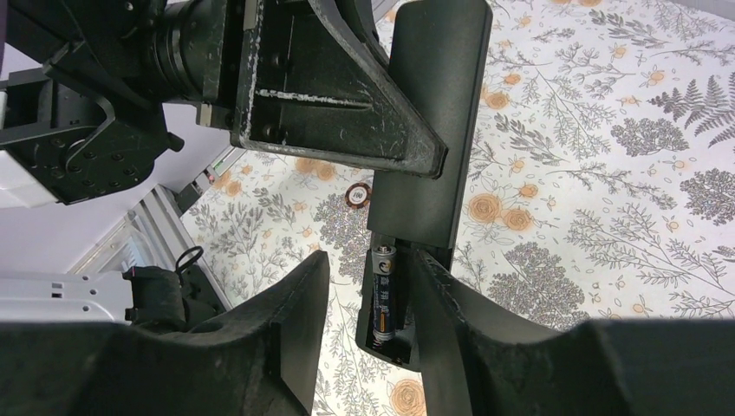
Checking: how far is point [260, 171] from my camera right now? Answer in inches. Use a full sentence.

Point [260, 171] lies at roughly 24 inches from the camera.

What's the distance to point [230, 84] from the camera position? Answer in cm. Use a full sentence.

In this image, the depth of point [230, 84] is roughly 16 centimeters.

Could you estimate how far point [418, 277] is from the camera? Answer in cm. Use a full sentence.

From the viewpoint of this photo, point [418, 277] is 13 centimeters away.

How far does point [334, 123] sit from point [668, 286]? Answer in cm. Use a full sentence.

The direct distance between point [668, 286] and point [334, 123] works out to 39 centimeters.

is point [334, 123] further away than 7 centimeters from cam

Yes

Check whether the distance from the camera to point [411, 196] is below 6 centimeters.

No

